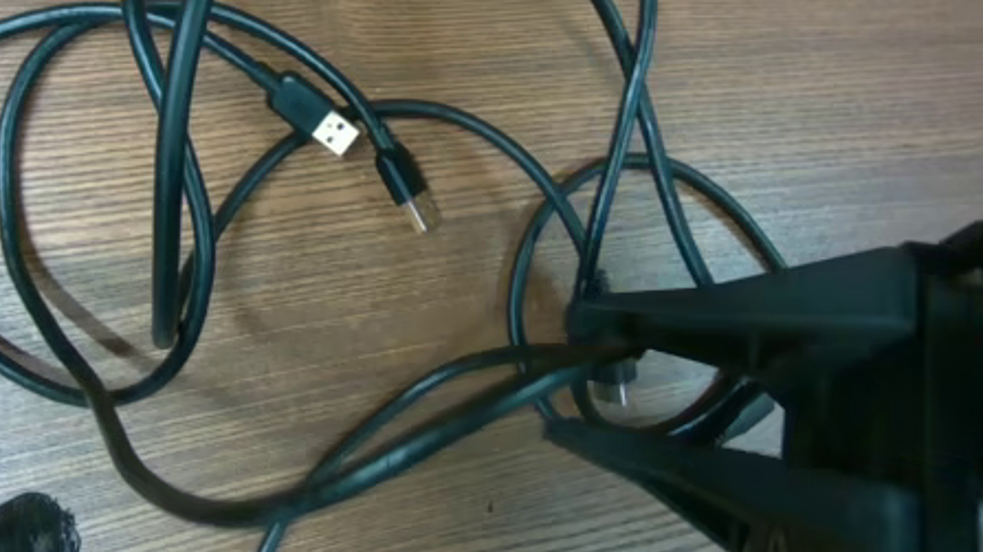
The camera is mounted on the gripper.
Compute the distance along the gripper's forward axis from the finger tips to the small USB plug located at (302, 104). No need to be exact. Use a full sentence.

Projected onto the approach axis, the distance from the fingertips to the small USB plug located at (302, 104) comes to 17 cm.

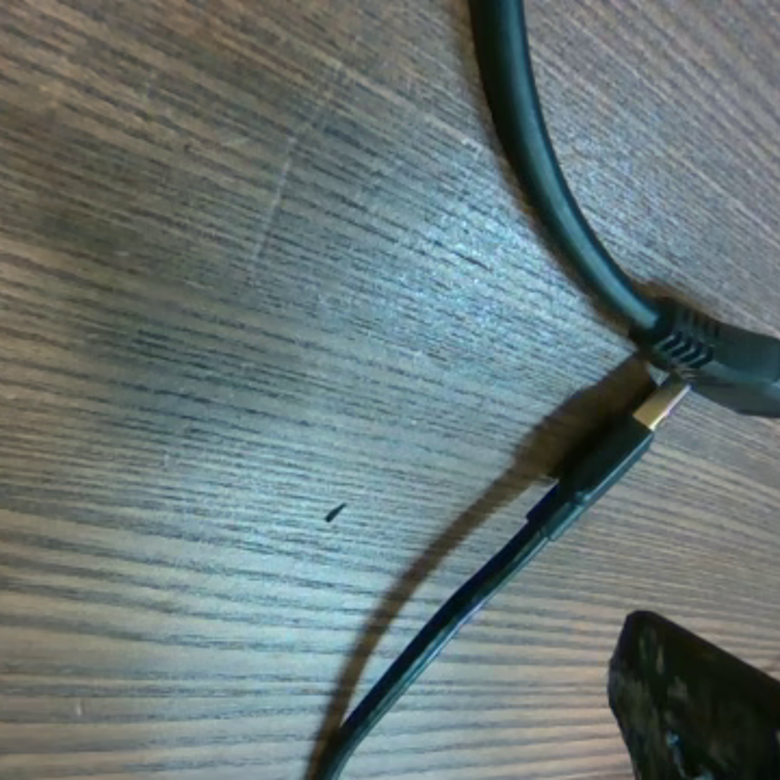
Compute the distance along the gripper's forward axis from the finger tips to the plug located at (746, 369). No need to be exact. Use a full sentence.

Projected onto the approach axis, the distance from the fingertips to the plug located at (746, 369) comes to 5 cm.

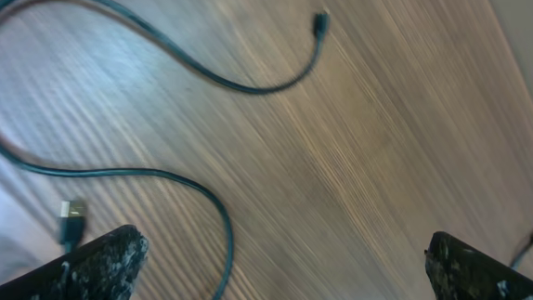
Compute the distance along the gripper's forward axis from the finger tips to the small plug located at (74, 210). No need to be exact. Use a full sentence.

Projected onto the approach axis, the distance from the fingertips to the small plug located at (74, 210) comes to 11 cm.

